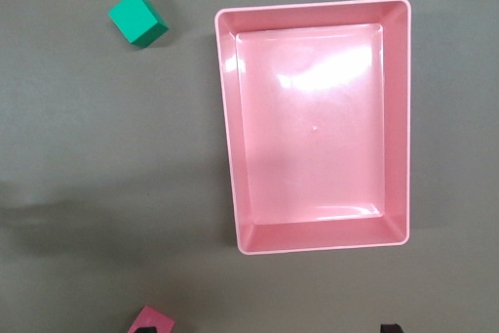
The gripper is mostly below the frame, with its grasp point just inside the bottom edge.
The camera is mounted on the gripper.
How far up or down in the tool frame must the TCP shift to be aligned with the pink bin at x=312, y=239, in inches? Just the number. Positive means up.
-2.2
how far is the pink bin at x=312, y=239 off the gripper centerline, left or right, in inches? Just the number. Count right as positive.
+1.6
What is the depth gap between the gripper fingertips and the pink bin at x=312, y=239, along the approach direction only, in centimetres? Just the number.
39.1
